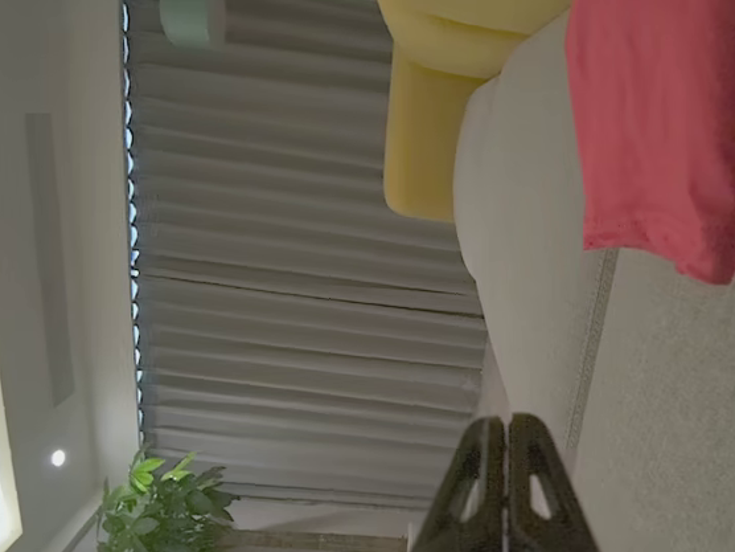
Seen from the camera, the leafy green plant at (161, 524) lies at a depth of 10.8 feet.
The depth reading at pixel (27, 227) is 11.6 feet.
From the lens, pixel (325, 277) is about 12.8 feet away.
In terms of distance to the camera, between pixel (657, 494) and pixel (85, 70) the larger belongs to pixel (85, 70).
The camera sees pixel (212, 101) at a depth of 12.4 feet.
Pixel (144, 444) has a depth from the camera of 14.0 feet.
